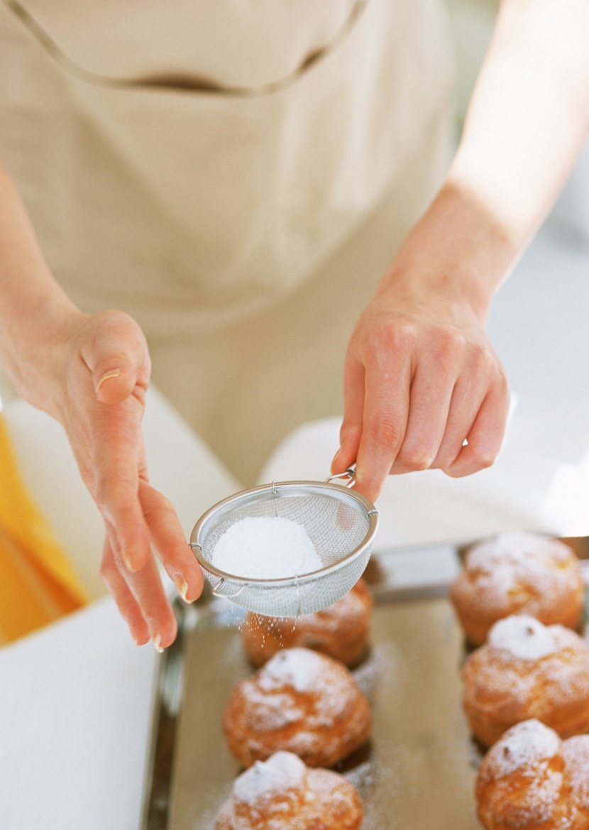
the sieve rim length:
7.8 cm
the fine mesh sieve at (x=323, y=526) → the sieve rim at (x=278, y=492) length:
3.0 cm
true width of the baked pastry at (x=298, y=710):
6.6 cm
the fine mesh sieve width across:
7.3 cm
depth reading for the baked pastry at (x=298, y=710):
60.5 cm
